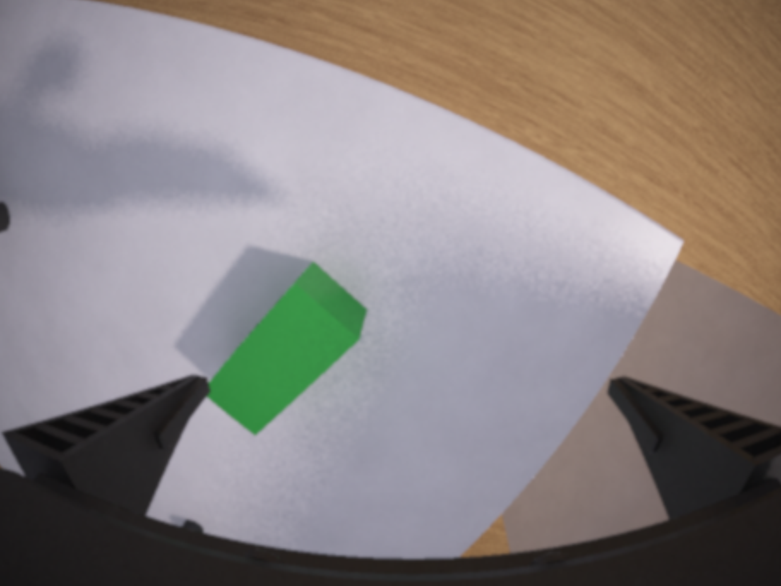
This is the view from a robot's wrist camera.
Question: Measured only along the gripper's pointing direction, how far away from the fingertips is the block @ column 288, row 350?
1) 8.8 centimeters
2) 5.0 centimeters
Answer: 1)

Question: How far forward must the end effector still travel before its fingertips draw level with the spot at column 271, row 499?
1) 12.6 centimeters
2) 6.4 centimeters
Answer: 1)

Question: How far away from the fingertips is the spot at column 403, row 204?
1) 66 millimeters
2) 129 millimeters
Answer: 2)

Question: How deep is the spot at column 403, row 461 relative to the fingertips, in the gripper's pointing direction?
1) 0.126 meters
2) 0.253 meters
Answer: 1)

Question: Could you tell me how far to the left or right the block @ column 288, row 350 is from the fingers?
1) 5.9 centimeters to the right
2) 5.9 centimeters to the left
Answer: 2)

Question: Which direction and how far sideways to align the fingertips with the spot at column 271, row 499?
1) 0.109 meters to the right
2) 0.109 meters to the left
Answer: 2)

